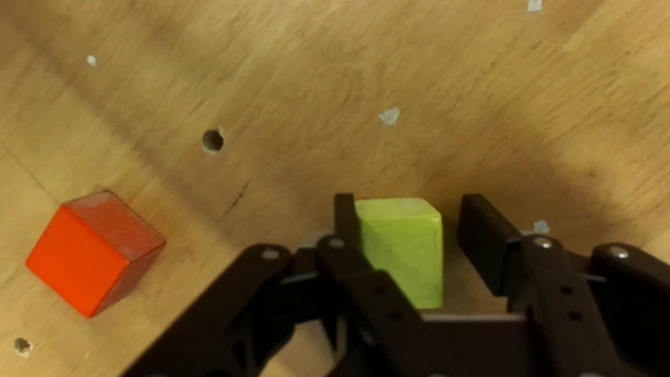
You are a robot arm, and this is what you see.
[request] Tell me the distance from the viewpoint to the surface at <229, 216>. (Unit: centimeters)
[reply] 20.0cm
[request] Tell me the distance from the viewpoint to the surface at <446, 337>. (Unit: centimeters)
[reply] 9.0cm
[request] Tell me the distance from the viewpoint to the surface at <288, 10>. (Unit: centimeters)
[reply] 17.9cm
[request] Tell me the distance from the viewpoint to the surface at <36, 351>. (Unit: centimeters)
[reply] 23.7cm
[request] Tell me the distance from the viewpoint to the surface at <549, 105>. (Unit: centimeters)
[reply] 16.7cm
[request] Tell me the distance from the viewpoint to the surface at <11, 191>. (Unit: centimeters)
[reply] 22.1cm
